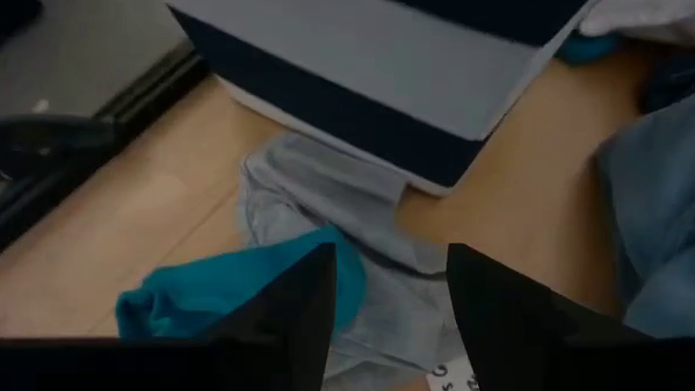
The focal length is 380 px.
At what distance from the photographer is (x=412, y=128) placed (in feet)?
0.651

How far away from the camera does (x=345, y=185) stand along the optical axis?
0.256 metres

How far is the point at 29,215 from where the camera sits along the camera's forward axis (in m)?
0.280

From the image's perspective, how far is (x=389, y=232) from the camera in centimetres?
23.2

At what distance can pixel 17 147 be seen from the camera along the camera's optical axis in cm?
28.2

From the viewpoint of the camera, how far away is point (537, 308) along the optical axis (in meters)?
0.066

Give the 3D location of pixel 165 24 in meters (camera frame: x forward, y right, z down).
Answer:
(0.363, -0.174, -0.163)

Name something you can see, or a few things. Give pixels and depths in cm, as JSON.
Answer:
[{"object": "pale grey-blue cloth", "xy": [359, 208], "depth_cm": 25.2}]

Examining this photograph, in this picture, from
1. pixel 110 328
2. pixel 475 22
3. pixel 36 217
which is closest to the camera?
pixel 475 22

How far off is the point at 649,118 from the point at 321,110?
8.45 inches

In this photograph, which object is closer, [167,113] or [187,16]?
[187,16]

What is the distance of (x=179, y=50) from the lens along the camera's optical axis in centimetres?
33.8

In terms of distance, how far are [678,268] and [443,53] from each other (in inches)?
6.05

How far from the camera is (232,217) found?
27.5cm

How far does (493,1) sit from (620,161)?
0.625 ft

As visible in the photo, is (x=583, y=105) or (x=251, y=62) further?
(x=583, y=105)

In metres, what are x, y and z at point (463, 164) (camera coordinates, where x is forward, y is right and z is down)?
(0.208, 0.065, -0.018)

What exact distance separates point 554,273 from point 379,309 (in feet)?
0.383
